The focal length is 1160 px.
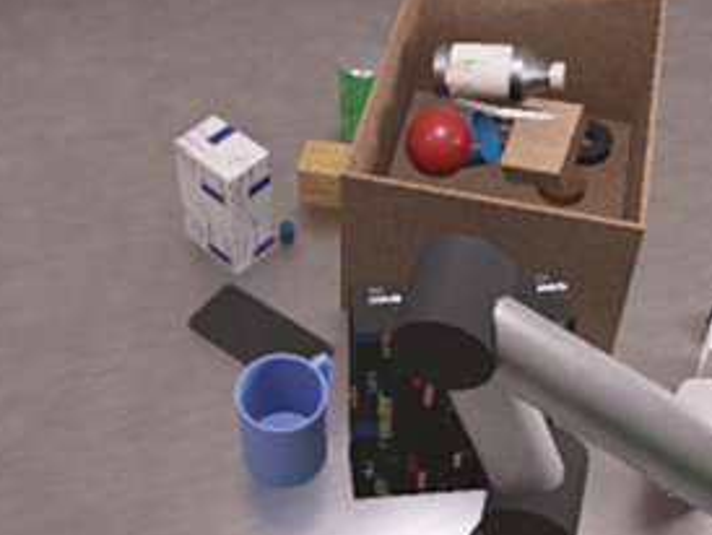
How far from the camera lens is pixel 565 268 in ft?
3.962

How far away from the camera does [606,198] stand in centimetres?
146.6

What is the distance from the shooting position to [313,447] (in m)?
1.169

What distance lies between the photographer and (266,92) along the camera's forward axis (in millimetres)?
1597

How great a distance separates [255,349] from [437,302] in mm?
498

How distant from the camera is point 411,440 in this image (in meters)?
1.122

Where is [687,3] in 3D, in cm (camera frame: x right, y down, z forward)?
(49.0, -39.1, 173.0)

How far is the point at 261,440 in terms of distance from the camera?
114.3 cm

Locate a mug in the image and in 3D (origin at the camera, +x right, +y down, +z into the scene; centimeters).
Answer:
(284,406), at (-7.6, 14.5, 124.6)

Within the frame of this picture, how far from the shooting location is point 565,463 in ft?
3.315

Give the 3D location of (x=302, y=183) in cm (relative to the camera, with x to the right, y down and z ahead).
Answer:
(-6.6, -10.4, 143.4)

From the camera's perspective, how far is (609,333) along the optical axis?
1266 mm

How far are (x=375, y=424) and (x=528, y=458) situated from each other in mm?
182
